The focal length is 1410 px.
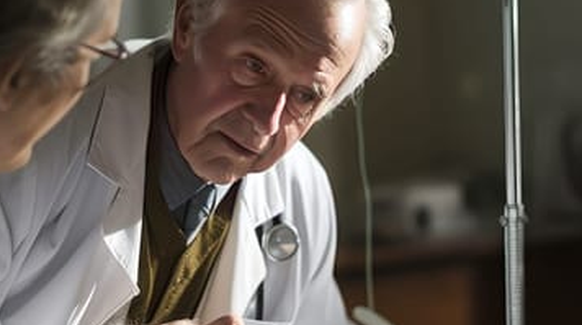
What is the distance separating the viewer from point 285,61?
1.87m

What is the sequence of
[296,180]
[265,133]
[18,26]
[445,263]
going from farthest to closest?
[445,263] → [296,180] → [265,133] → [18,26]

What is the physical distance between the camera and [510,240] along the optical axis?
2175mm

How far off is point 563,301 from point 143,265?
165 centimetres

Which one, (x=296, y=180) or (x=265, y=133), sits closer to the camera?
(x=265, y=133)

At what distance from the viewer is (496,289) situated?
343 cm

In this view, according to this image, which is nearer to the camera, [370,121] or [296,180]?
[296,180]

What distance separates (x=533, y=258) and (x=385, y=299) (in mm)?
387

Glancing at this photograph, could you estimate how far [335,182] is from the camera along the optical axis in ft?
12.5

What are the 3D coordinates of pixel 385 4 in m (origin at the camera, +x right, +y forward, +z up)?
(0.13, 2.01, 0.22)

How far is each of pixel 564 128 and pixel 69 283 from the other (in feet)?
5.99

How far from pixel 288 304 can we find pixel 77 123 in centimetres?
49

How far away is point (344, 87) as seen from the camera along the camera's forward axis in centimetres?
203

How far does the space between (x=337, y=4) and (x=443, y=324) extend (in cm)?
160

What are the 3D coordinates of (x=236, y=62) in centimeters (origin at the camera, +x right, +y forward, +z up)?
(-7, 189, 13)

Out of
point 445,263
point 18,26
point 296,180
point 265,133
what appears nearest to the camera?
point 18,26

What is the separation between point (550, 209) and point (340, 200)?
577mm

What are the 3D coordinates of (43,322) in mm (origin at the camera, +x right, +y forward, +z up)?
(-353, 1999, -228)

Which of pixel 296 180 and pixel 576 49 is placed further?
pixel 576 49

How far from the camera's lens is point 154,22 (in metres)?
3.49

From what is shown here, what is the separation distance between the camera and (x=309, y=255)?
230 centimetres

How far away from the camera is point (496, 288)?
11.3 ft

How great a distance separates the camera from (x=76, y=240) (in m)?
2.02
